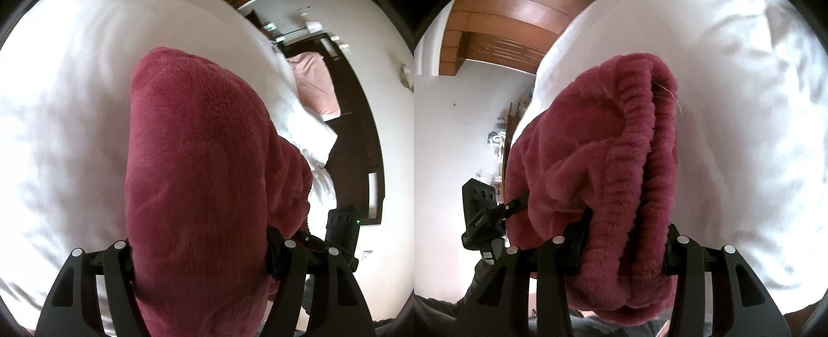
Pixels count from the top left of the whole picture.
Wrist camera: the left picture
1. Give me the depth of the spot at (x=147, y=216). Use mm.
85
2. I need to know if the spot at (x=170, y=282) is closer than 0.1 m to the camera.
yes
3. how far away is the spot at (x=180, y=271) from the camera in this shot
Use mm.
72
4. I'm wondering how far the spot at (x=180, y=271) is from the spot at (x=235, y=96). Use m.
0.112
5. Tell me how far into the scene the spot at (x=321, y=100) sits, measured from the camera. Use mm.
914
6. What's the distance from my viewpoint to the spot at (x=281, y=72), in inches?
40.3
